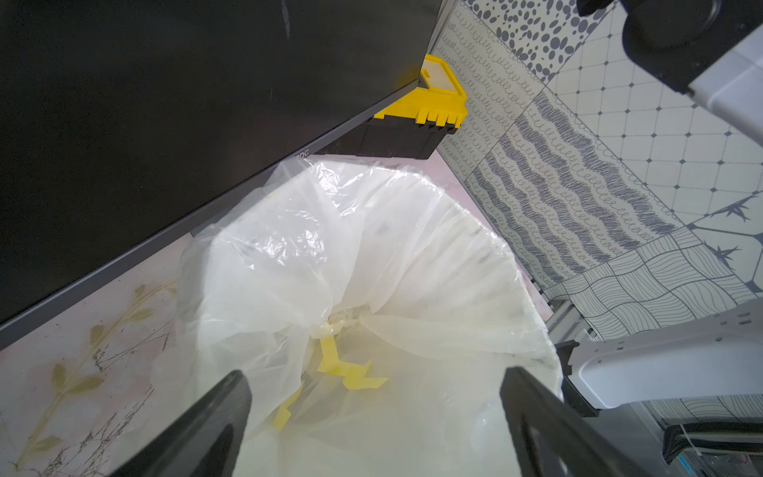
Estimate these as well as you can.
side-to-side offset of the plastic bag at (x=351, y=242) from fingertips
Report lengths in cm. Tell me briefly.
Around 2.1 cm to the left.
